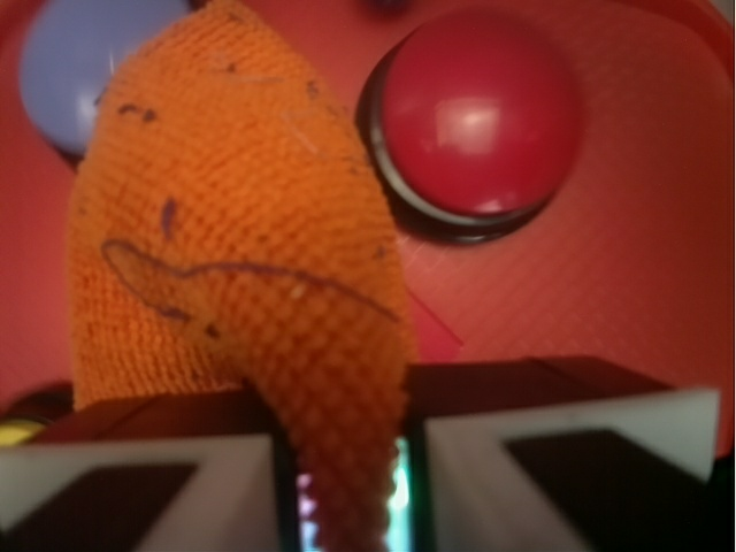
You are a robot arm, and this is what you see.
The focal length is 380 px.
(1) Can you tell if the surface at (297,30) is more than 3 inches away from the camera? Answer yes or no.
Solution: yes
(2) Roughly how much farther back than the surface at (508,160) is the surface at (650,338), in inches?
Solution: 1.6
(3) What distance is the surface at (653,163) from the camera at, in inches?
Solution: 6.3
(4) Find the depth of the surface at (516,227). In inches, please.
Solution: 5.8
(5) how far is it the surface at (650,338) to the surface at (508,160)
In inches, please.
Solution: 4.5
